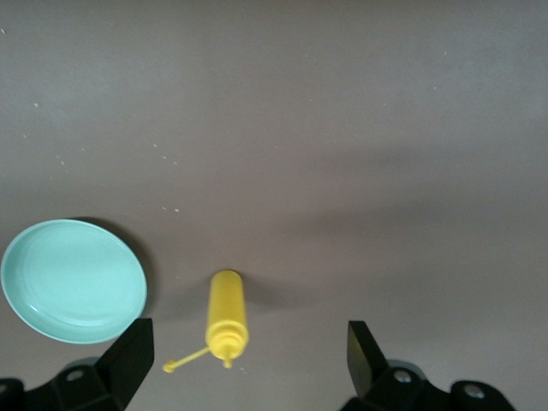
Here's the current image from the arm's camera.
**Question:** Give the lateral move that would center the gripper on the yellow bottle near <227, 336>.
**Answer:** 1.6 inches to the left

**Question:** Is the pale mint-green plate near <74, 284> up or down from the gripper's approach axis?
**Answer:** down

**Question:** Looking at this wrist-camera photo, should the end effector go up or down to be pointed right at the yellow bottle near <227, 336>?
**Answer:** down

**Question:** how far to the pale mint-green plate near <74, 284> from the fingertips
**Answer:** roughly 17.6 inches

